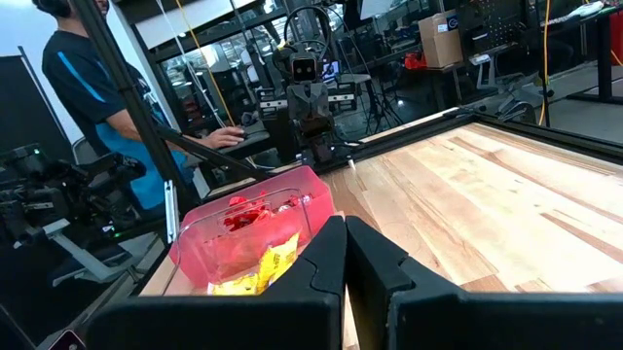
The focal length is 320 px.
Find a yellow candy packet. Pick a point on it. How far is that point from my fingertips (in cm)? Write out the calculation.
Where the fingertips would meet: at (348, 228), depth ≈ 10.9 cm
Yellow candy packet: at (279, 256), depth ≈ 36.4 cm
Forward = object depth − fingertip depth = 36.4 − 10.9 = 25.5 cm
Right of the fingertips ≈ -5.4 cm
Down from the fingertips ≈ 7.5 cm
Total distance = √(forward² + right² + down²) = √(25.5² + (-5.4)² + 7.5²) = 27.1 cm
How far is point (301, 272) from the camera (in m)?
0.07
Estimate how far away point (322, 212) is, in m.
0.46
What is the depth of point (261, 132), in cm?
122.7
